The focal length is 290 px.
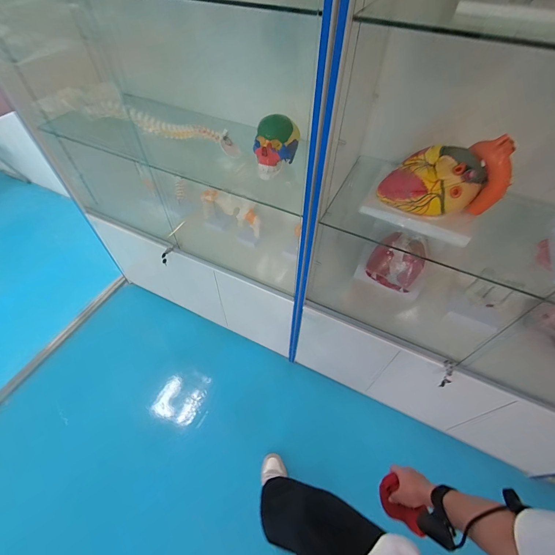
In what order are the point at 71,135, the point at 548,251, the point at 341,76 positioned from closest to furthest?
the point at 341,76 < the point at 548,251 < the point at 71,135

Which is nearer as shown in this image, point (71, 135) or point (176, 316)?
point (71, 135)

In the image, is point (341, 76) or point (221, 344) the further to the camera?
point (221, 344)

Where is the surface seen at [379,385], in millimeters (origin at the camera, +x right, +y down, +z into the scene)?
(476, 502, 1368)

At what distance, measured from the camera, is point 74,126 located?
1192mm

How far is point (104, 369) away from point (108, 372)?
0.02 meters

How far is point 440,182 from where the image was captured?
71.0 centimetres

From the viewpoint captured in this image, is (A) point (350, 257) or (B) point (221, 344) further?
(B) point (221, 344)

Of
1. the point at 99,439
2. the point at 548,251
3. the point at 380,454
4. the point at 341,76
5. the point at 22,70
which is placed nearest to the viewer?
the point at 341,76

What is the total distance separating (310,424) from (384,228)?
1047mm

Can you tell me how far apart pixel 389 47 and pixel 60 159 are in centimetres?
130.3

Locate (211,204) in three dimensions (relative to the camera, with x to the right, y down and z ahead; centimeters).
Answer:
(-30.0, -33.0, 133.6)

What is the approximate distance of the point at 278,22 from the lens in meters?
0.99

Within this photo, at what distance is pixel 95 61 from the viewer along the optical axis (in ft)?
3.87

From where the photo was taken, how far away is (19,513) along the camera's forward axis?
145.4 cm

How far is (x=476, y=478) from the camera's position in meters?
1.25

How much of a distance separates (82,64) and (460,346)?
1.85 m

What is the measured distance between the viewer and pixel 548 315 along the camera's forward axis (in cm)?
93.7

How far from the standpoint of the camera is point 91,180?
4.418 feet

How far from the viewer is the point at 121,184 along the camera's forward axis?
1.39 m

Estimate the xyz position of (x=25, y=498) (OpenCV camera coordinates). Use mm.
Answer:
(-1278, 1120, 1487)

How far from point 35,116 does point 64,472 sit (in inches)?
66.68

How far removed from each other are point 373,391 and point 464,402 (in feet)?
1.36
